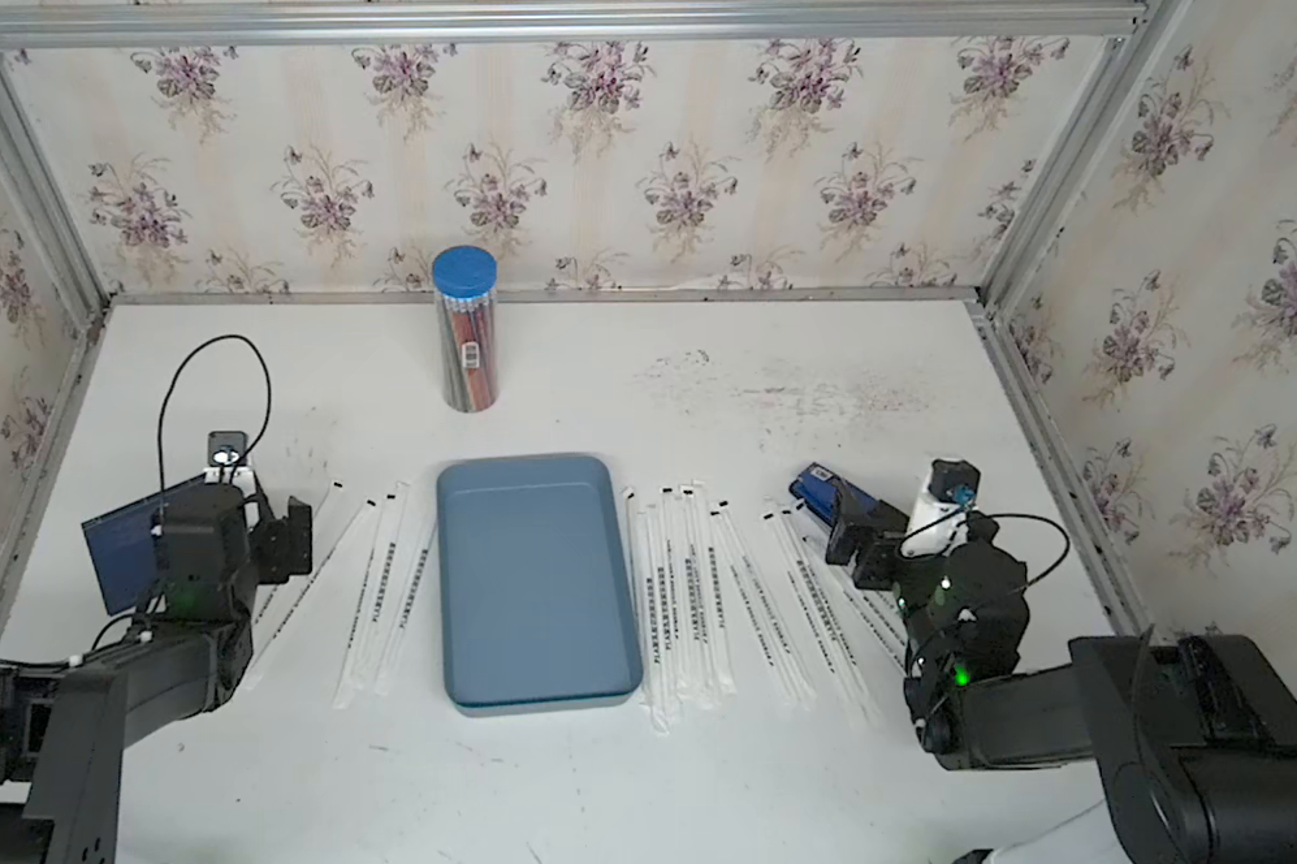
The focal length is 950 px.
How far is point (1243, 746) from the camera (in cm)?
51.1
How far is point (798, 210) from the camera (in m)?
1.189
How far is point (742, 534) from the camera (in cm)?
100.6
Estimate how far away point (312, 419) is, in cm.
111.7
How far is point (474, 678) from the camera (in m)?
0.912
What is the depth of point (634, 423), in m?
1.108
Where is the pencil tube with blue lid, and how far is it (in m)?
(466, 277), 0.978 m
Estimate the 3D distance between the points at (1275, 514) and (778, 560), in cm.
44.2
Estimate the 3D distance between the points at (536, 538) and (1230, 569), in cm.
67.1
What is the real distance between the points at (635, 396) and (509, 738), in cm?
43.7
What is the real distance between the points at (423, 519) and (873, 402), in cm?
55.0
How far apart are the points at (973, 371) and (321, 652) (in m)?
0.842
